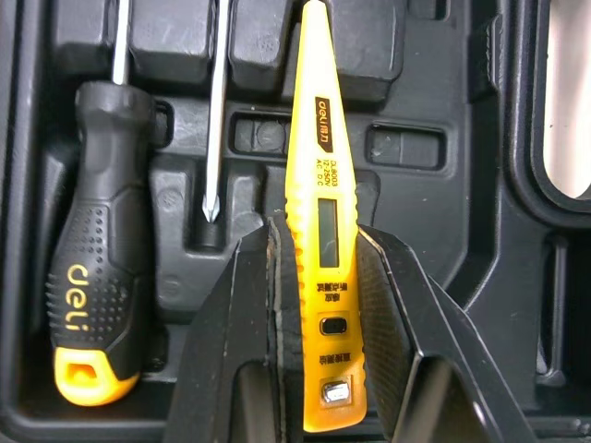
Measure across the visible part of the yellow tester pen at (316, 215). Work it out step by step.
Physical size ≈ 1.8 cm
Edge pixels: (287, 217), (357, 213)
Size in the image = √((357 − 287)² + (217 − 213)²) = 70 px
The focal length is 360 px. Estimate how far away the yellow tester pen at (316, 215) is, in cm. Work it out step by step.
Depth = focal length × physical size / size in the image = 360 × 1.8 / 70 = 9.3 cm
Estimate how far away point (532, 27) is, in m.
0.102
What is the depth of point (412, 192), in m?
0.119
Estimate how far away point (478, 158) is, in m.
0.117
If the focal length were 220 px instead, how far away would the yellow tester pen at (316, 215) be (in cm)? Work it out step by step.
Depth = focal length × physical size / size in the image = 220 × 1.8 / 70 = 5.7 cm
